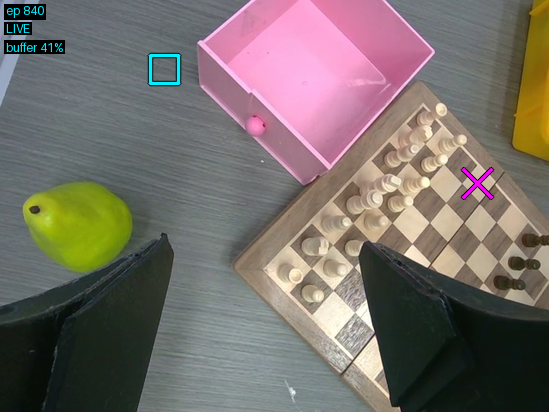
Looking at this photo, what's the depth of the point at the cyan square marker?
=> about 0.332 metres
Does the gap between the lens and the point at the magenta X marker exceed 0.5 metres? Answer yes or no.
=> no
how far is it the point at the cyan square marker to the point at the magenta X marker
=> about 0.350 metres
